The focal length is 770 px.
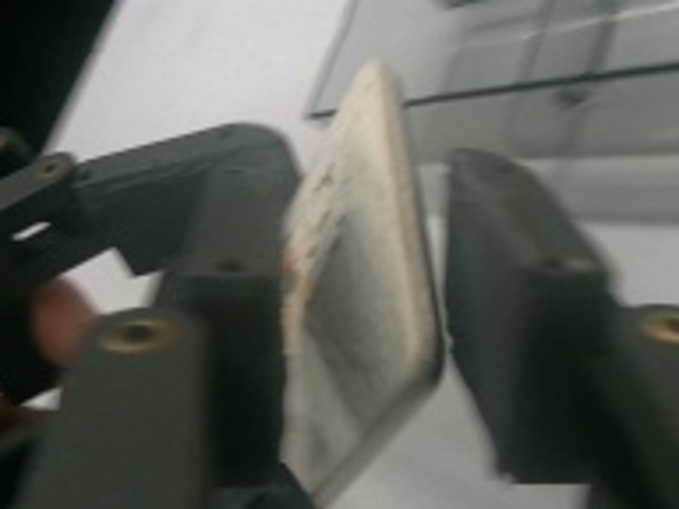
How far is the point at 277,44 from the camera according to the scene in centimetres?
36.9

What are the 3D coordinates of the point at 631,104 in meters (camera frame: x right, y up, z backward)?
(0.059, 0.030, -0.156)

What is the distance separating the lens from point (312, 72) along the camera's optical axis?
0.33 m

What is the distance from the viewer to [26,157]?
0.494 ft

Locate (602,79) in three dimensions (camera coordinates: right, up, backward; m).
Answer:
(0.050, 0.034, -0.148)

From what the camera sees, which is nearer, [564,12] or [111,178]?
[111,178]

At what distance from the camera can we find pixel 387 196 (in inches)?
3.56

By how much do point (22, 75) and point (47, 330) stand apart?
1.14m

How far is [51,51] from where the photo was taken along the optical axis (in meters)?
1.18

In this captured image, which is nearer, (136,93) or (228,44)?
(228,44)

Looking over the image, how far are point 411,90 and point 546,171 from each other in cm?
5.9

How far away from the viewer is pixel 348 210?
0.10 m

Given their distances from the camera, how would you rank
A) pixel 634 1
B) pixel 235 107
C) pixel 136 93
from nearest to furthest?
pixel 634 1
pixel 235 107
pixel 136 93

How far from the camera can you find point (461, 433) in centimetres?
19.6

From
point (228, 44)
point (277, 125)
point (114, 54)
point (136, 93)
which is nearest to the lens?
point (277, 125)

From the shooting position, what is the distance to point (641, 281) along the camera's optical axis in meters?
0.18

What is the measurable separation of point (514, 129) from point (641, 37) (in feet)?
0.15

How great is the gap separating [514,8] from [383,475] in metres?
0.14

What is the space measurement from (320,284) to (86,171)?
59mm

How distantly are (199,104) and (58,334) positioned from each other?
0.893 ft

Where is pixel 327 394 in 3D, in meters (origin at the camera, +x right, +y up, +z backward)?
(-0.002, -0.016, -0.092)

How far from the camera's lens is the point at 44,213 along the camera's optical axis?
0.14 meters

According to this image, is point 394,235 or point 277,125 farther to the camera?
point 277,125
